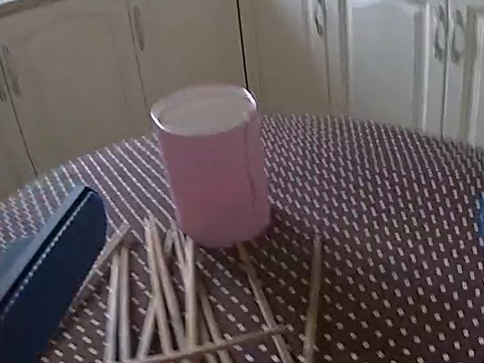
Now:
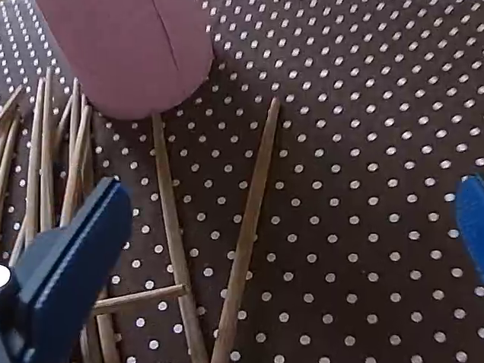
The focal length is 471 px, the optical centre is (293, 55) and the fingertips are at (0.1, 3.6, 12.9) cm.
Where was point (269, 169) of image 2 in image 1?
[321, 274]
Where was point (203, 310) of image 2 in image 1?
[290, 346]
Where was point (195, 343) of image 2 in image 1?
out of view
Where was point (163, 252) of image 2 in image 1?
[258, 318]
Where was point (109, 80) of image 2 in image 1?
[210, 222]
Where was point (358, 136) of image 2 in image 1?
[381, 258]
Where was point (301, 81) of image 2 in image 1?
[334, 227]
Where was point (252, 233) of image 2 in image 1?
[316, 307]
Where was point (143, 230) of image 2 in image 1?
[242, 308]
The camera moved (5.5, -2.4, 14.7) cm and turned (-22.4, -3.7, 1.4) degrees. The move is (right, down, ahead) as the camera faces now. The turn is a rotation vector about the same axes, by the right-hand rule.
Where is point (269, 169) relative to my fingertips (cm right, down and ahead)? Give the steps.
Same point in image 1: (321, 274)
Lens distortion: too large to triangulate
Depth by eye ≈ 20.6 cm
Right of the camera = (x − centre x) × depth / focal length = (269 − 293) × 20.6 / 471 = -1.0 cm
Down from the camera = (y − centre y) × depth / focal length = (169 − 55) × 20.6 / 471 = 5.0 cm
From the fingertips = (right, down, depth) − fingertips = (-1.0, 5.0, 20.6) − (0.1, 3.6, 12.9) = (-1.1, 1.4, 7.7) cm
Between the fingers? no
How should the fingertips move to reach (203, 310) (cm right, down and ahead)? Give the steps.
Same point in image 1: (290, 346)
Lens distortion: too large to triangulate
Depth by eye ≈ 15.9 cm
Right of the camera ≈ -3.4 cm
Down from the camera ≈ 9.8 cm
From the fingertips = (right, down, depth) − fingertips = (-3.4, 9.8, 15.9) − (0.1, 3.6, 12.9) = (-3.5, 6.2, 3.0) cm
Between the fingers? no
